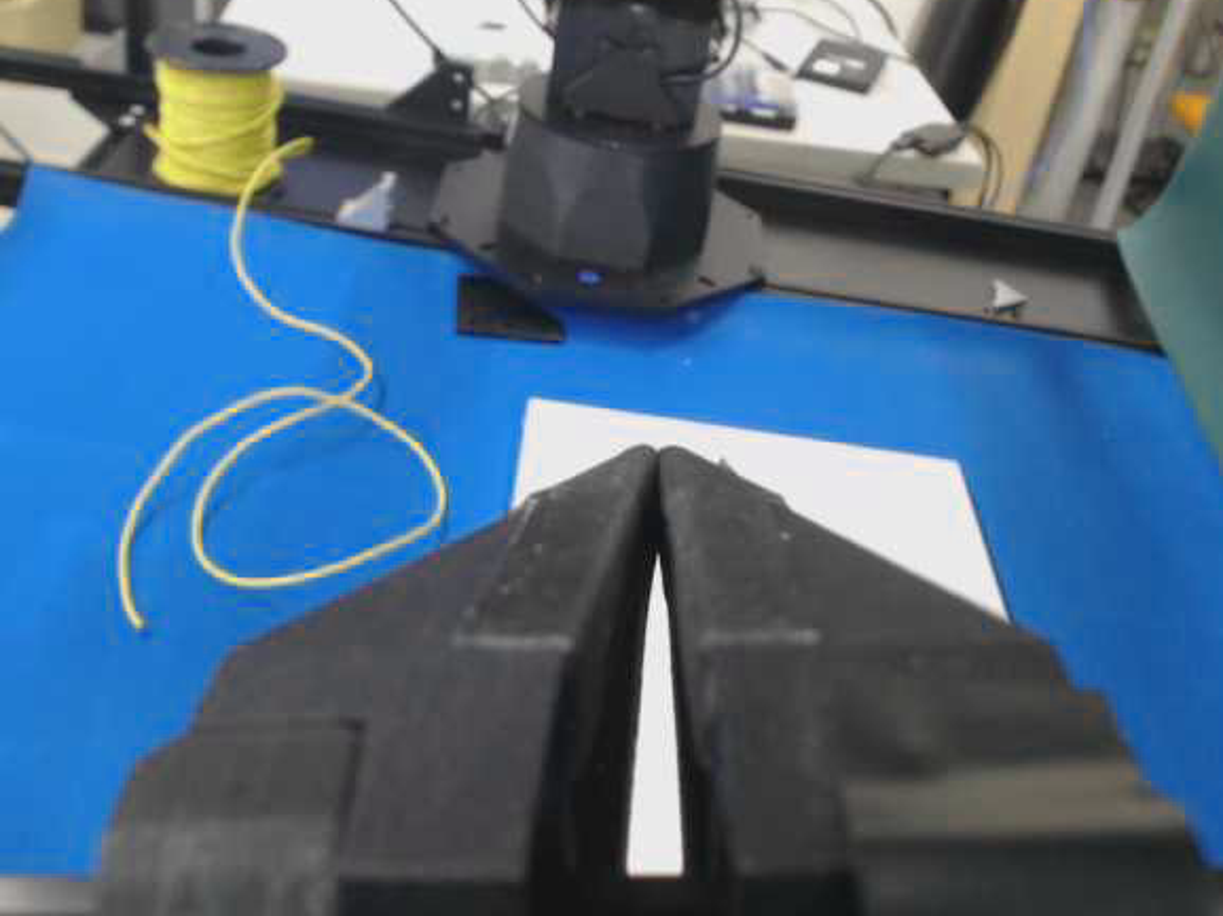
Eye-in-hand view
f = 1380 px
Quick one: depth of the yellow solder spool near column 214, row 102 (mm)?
782 millimetres
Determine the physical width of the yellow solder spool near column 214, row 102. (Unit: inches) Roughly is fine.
3 inches
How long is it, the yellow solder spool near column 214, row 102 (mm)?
103 millimetres
